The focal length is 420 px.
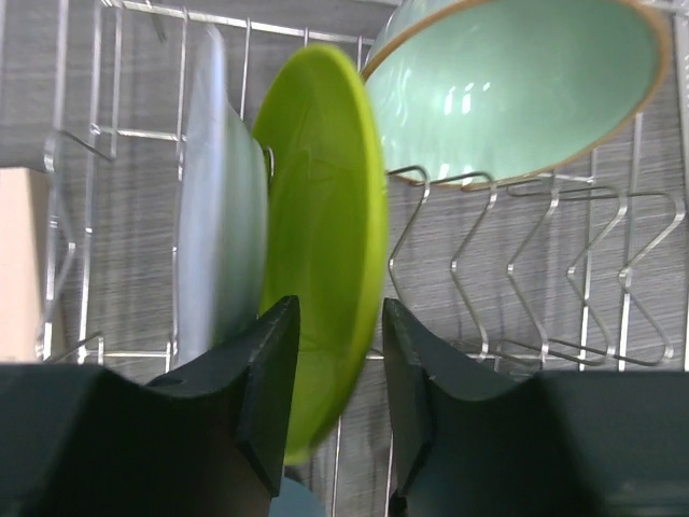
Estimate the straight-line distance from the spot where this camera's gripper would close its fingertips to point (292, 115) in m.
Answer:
0.078

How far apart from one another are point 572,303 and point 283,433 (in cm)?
23.7

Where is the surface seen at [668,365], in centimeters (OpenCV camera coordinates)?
(22.9, 7.7, 29.7)

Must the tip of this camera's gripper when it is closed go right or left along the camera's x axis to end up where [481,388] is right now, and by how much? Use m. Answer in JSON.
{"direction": "right", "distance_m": 0.026}

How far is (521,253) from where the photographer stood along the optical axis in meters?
0.273

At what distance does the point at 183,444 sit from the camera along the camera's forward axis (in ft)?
0.175

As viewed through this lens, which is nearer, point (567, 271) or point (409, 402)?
point (409, 402)

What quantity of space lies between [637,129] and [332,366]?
29.0 cm

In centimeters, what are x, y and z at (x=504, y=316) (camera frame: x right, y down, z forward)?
(10.2, 3.8, 27.2)

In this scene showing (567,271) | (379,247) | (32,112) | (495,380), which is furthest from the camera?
(567,271)

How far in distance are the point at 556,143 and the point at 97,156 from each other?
237 millimetres

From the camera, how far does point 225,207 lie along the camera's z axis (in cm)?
12.3

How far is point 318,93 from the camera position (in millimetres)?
142

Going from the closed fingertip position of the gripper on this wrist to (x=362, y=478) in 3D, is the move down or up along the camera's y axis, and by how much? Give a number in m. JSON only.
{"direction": "down", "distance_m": 0.117}

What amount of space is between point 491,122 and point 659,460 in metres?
0.207

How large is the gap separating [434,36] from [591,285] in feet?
0.670

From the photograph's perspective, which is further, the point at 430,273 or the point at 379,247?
the point at 430,273

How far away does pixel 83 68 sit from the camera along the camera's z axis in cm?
22.1

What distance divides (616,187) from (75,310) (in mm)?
342

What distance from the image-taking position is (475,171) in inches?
8.87

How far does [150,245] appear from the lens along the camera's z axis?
230mm

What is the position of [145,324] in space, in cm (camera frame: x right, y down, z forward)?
(-11.0, 3.7, 23.0)

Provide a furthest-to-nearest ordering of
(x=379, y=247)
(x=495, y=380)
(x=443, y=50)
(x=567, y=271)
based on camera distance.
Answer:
1. (x=567, y=271)
2. (x=443, y=50)
3. (x=379, y=247)
4. (x=495, y=380)

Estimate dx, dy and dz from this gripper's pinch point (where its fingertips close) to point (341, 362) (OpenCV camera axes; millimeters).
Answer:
(2, 10, -36)

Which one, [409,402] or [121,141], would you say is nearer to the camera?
[409,402]

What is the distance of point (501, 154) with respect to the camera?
0.220m

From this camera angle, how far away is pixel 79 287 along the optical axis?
0.222 metres
